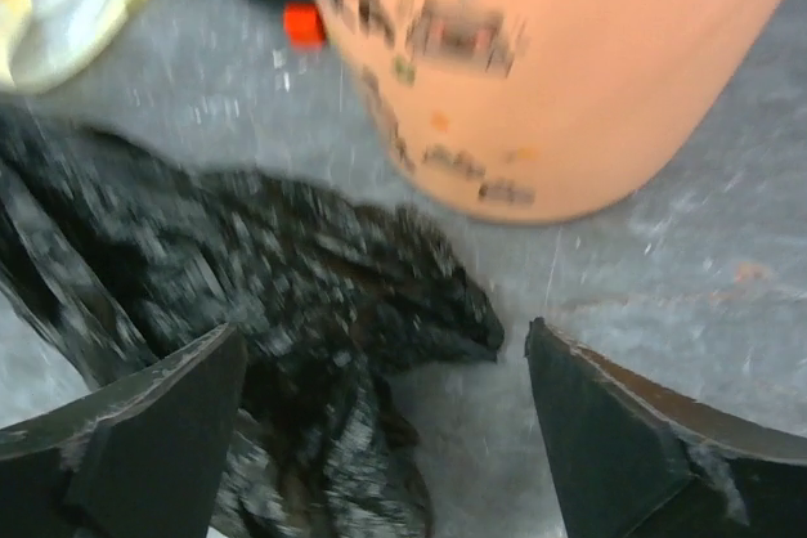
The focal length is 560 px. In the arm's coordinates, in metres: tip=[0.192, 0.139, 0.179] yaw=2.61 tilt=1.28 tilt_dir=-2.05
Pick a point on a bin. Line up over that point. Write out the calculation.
Bin: at (569, 79)
Spot straight below the gripper: (443, 419)
Error right in the picture ≈ 0.062 m
Error up in the picture ≈ 0.099 m
Picture right, in the arm's axes = (cos(yaw), sin(yaw)) = (cos(2.61), sin(2.61)) = (-0.862, 0.507)
Picture up, in the arm's axes = (-sin(yaw), cos(yaw)) = (-0.507, -0.862)
Move = error right · picture right + error up · picture up = 0.062 · (-0.862, 0.507) + 0.099 · (-0.507, -0.862) = (-0.104, -0.054) m
New position = tip + move = (0.192, 0.139) + (-0.104, -0.054) = (0.088, 0.085) m
Length of the move = √((-0.104)² + (-0.054)²) = 0.117 m
Already lined up (within 0.02 m)? 0.117 ≥ 0.02, so no
